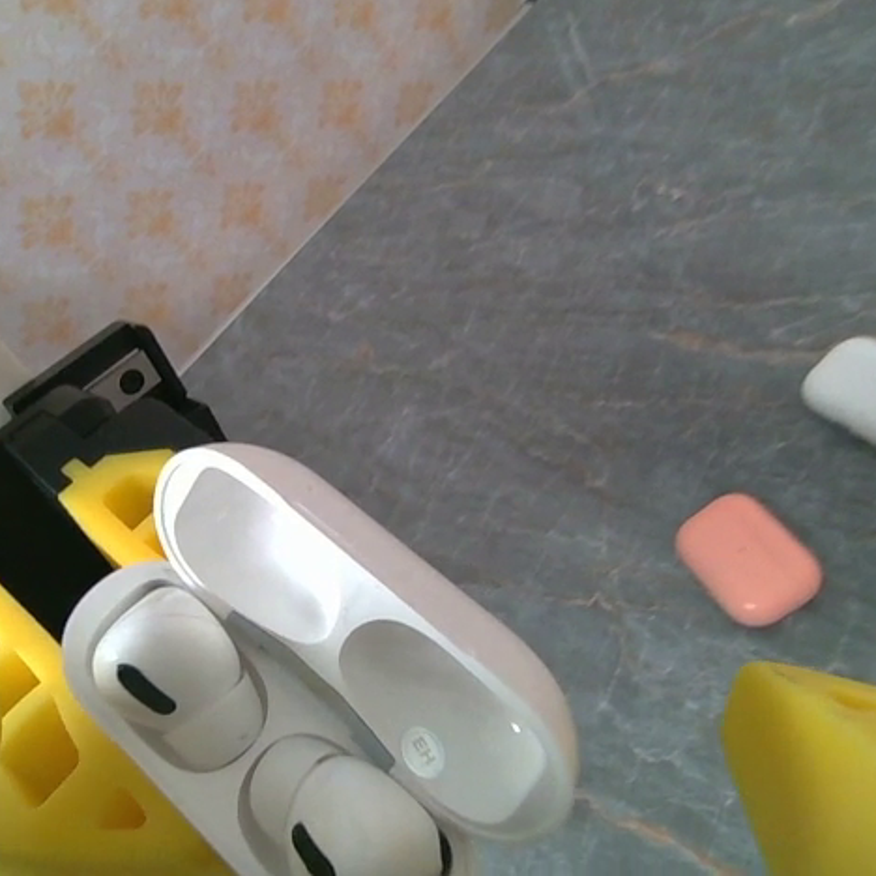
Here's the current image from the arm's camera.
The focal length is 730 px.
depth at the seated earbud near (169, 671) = 8.3 cm
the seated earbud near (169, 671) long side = 2.1 cm
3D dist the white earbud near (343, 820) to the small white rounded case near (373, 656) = 1.7 cm
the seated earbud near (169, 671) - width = 1.4 cm
